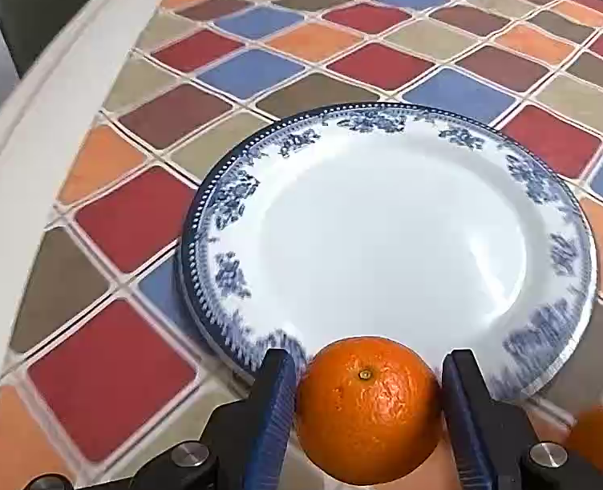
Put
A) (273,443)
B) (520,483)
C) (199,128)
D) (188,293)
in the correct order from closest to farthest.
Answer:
1. (520,483)
2. (273,443)
3. (188,293)
4. (199,128)

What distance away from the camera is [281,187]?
0.287 metres

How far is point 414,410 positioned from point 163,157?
267mm

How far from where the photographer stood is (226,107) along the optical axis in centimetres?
35.9

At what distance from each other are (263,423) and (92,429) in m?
0.152

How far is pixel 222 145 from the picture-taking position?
32.9 cm

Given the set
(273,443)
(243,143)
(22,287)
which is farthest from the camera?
(243,143)

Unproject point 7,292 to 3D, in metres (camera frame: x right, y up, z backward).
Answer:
(-0.175, -0.028, -0.254)

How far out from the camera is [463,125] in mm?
308

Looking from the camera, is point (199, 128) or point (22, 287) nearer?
point (22, 287)

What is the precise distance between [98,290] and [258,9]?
0.369m

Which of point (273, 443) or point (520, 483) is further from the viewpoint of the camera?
point (273, 443)

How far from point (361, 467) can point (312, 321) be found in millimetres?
122

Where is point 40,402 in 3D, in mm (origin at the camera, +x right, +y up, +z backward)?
(-130, -76, -210)

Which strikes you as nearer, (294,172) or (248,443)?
(248,443)

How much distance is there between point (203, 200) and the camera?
271mm

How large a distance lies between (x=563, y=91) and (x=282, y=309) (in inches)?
12.13

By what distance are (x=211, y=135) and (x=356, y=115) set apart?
0.102 m

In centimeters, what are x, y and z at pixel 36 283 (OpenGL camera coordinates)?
(-15.6, -2.2, -25.8)

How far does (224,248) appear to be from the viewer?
0.830 ft

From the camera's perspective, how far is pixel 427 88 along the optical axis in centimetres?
36.2

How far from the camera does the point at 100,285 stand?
0.836 feet

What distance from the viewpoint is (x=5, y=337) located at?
23.5cm
